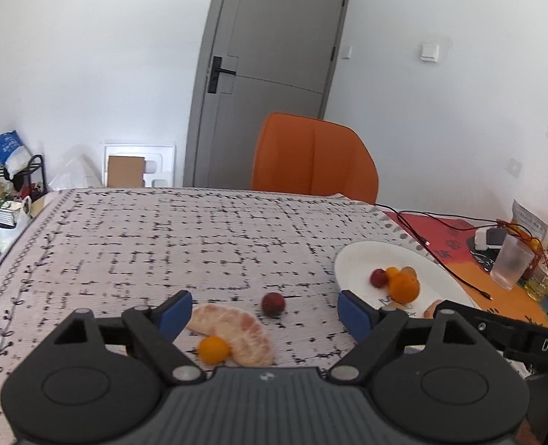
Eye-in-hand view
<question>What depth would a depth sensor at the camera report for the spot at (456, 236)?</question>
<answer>Looking through the camera, the spot at (456, 236) is about 24.2 inches away.</answer>
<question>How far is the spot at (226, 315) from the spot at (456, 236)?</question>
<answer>Measured point to point, the spot at (226, 315) and the spot at (456, 236) are 26.3 inches apart.</answer>
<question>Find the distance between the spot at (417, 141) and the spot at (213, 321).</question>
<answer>The vector from the spot at (417, 141) to the spot at (213, 321) has a length of 45.3 inches.</answer>
